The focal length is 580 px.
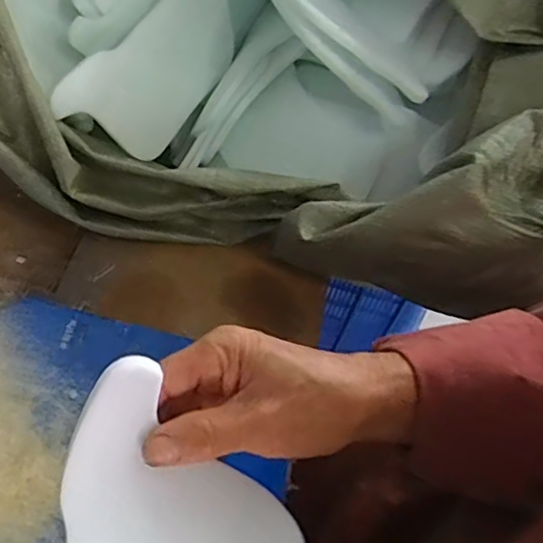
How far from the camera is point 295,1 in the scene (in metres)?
0.510

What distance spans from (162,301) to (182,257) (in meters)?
0.049

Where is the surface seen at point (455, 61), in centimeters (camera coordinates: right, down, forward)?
(17.2, -20.8, 60.5)

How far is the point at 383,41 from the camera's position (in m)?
0.610

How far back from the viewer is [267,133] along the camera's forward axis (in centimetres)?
61.6

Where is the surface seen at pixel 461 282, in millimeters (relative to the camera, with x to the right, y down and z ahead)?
(138, 4, 506)

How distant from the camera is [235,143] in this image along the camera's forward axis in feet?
2.051

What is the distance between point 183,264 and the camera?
55.5 centimetres

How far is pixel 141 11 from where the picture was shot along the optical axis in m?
0.571

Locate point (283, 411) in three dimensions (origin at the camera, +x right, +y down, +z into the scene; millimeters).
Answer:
(2, 69, 320)

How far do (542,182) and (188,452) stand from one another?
37.2 cm

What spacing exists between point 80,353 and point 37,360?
3.7cm

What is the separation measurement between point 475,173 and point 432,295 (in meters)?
0.107

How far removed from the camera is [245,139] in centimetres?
62.2

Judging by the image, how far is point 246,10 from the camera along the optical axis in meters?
0.678

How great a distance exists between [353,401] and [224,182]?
9.33 inches

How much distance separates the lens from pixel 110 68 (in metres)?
0.552

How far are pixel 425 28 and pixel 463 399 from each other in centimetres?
38.7
